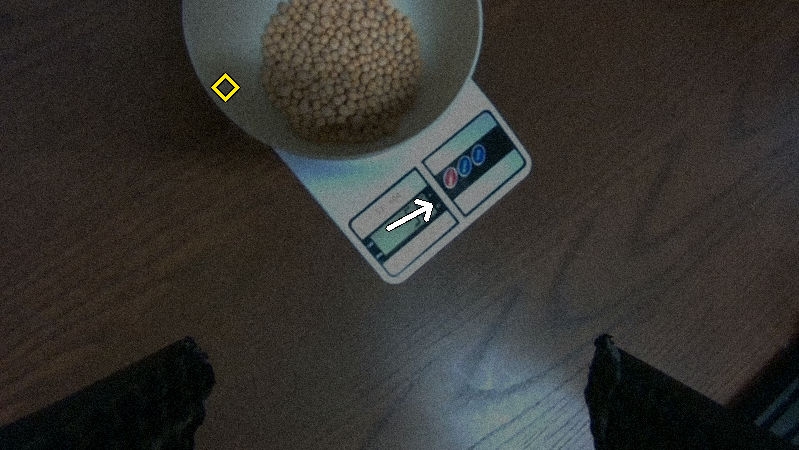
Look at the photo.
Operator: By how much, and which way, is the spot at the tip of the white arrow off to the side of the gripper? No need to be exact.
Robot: Something like 0.02m to the right.
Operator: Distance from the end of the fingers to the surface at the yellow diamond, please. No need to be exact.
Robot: Looks like 0.21m.
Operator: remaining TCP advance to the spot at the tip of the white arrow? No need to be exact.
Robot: Approx. 0.22m.
